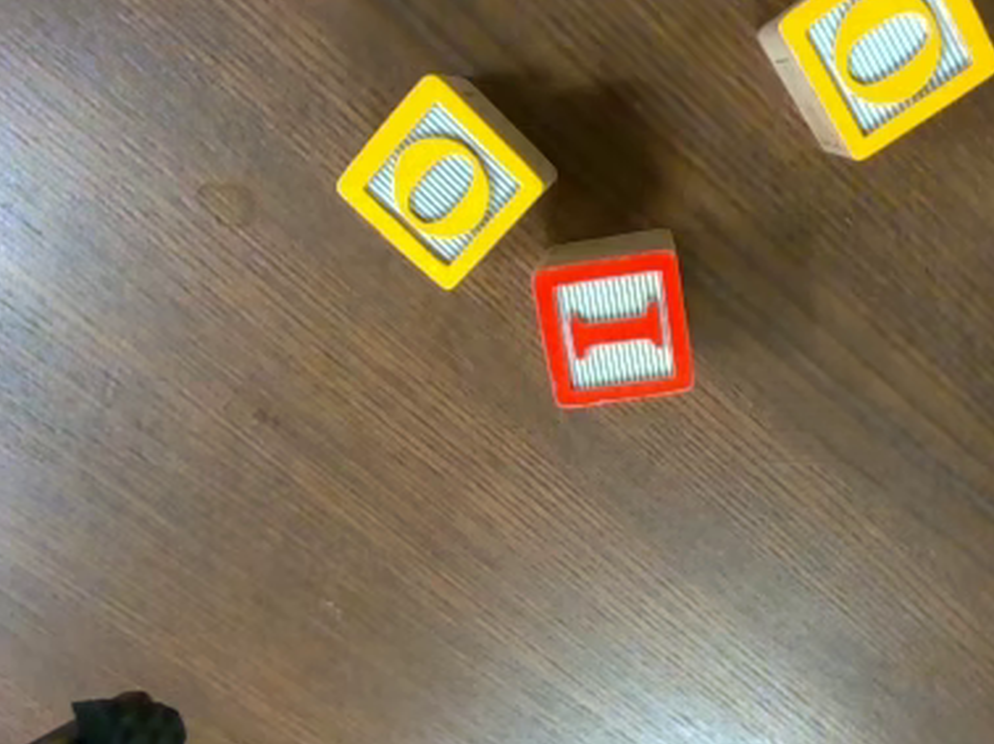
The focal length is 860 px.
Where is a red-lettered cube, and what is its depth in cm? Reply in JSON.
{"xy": [608, 279], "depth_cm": 17.1}
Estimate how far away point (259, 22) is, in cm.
18.5
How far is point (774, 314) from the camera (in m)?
0.202
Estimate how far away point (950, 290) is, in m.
0.198
